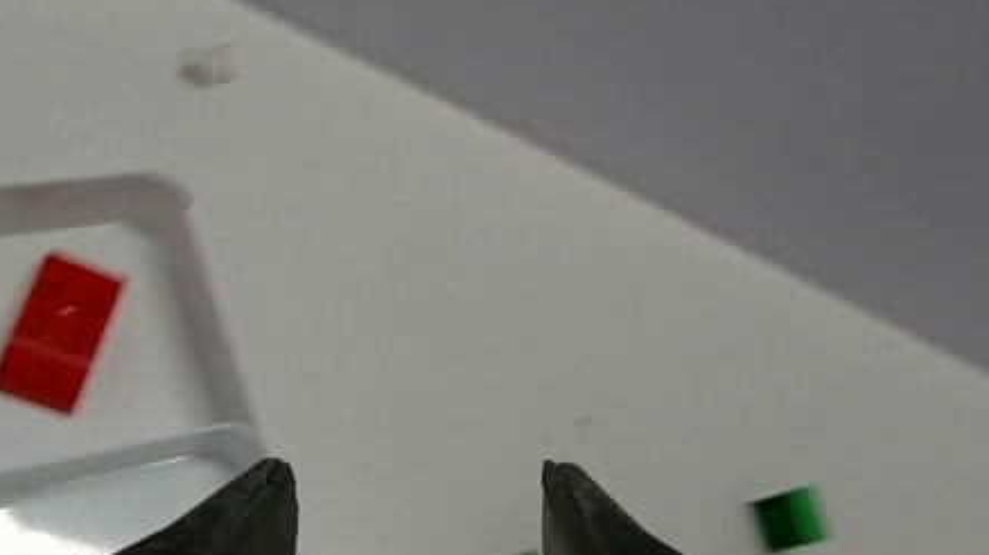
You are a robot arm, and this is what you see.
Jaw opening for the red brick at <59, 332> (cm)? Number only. 3.1
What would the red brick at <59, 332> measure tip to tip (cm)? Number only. 5.6
